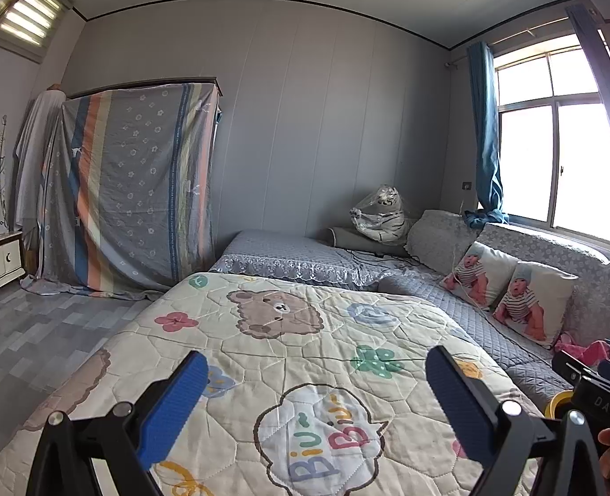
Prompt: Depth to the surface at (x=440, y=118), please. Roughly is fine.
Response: 2.5 meters.

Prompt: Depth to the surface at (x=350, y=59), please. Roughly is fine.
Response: 2.2 meters.

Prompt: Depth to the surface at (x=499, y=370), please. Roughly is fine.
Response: 0.4 meters.

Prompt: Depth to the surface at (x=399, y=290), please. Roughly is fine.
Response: 1.4 meters.

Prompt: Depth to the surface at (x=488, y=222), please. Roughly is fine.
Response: 1.6 meters.

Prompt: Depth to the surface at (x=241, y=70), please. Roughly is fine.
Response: 2.1 meters.

